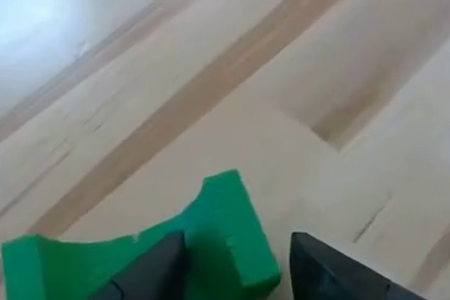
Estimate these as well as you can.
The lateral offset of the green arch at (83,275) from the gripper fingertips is 41 mm to the left.
